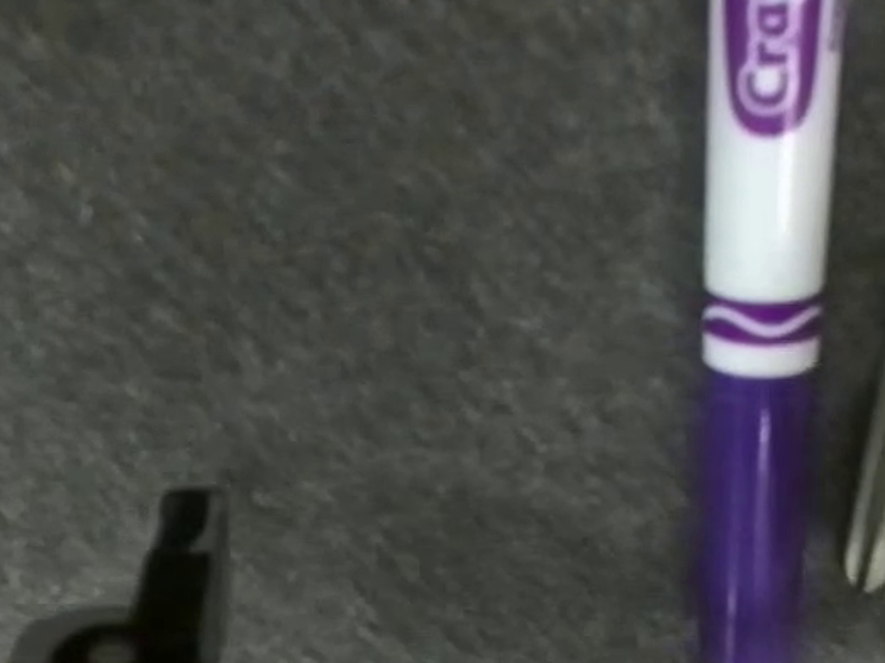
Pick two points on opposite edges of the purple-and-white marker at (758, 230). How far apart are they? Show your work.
Real span ≈ 1.4 cm
Edges: (706, 229), (826, 233)
Span in the image = √((826 - 706)² + (233 - 229)²) = 120 px
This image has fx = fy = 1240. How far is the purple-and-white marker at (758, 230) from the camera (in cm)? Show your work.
Depth = focal length · real span / span in the image = 1240 · 1.4 / 120 = 14.5 cm
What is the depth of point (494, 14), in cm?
15.5
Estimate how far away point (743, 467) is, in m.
0.169
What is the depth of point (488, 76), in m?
0.158
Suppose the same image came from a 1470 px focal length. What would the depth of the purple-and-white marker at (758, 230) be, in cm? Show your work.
Depth = focal length · real span / span in the image = 1470 · 1.4 / 120 = 17.1 cm
